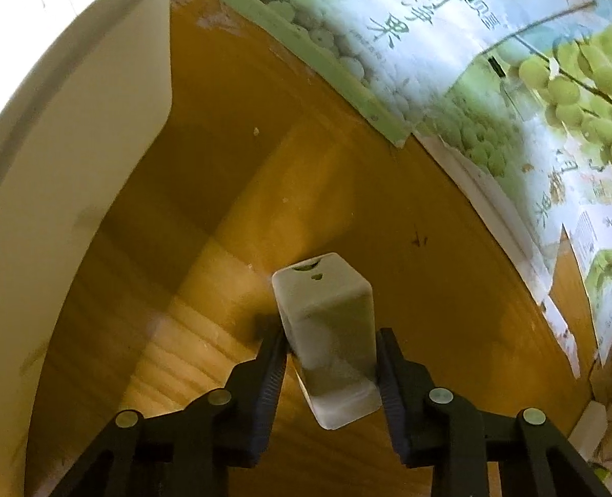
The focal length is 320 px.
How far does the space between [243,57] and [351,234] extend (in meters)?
0.089

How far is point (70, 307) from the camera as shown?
10.0 centimetres

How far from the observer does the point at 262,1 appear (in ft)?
0.369

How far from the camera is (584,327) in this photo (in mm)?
202

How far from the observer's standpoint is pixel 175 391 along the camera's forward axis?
11.4 centimetres

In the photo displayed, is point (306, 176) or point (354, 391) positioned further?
point (306, 176)

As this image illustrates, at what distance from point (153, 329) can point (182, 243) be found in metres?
0.036

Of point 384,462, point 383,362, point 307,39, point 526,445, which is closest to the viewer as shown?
point 526,445

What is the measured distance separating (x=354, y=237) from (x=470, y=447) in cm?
9.5

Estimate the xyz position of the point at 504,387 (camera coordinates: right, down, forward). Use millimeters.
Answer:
(135, 95, 170)

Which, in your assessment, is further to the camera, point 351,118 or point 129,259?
point 351,118

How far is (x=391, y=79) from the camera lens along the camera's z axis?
0.131m

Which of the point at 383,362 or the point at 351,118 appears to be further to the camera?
the point at 351,118

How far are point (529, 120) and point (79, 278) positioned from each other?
0.262 m

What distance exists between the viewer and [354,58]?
0.126m

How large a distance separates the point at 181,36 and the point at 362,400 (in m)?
0.160

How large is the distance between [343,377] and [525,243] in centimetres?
15.0

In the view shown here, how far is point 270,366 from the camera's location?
8.8cm

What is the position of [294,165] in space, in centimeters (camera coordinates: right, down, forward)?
(-0.5, -3.3, 12.3)

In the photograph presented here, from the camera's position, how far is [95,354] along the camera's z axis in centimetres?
10.4

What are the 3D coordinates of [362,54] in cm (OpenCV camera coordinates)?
(2.5, -9.2, 12.7)

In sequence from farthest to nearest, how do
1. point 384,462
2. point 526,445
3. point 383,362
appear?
1. point 384,462
2. point 383,362
3. point 526,445

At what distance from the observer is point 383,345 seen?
9.9 cm
